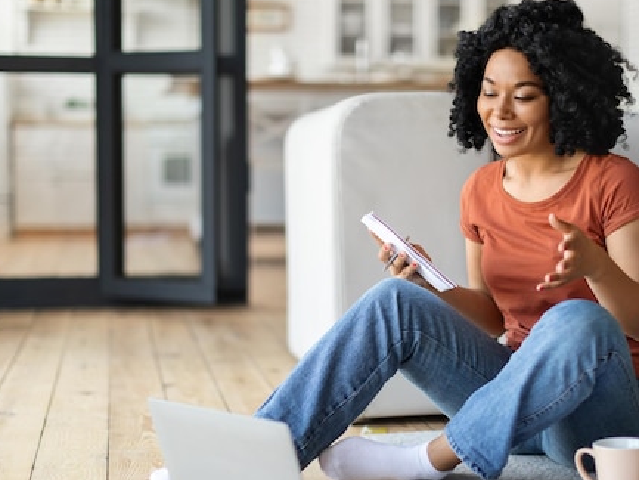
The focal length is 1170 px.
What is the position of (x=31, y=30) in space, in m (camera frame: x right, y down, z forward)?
(-1.09, -0.80, 4.51)

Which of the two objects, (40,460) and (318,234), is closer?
(40,460)

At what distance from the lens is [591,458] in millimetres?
1929

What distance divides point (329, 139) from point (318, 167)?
149mm

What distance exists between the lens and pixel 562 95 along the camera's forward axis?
6.09 ft

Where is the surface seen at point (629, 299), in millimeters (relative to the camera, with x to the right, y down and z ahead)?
(469, 89, 1746)

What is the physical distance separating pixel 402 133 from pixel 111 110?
87.9 inches

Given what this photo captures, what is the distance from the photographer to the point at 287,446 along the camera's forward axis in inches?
61.8

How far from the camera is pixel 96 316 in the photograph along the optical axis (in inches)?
173

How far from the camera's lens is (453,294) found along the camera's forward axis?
80.0 inches

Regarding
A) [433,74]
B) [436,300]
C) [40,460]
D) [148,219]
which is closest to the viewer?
[436,300]

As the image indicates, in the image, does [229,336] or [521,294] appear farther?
[229,336]

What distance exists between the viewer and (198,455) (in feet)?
5.65

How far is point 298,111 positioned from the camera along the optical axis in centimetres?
835

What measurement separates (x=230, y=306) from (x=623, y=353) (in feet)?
9.97

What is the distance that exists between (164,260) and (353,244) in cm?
227

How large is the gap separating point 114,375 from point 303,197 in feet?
2.36

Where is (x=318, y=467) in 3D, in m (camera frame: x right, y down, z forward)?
(0.00, 0.42, 2.16)

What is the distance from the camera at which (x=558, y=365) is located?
171 cm

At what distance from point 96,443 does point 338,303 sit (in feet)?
2.02

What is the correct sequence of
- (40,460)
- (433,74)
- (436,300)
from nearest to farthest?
(436,300) → (40,460) → (433,74)

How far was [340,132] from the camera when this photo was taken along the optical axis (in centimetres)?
262

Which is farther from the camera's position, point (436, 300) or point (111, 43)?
point (111, 43)
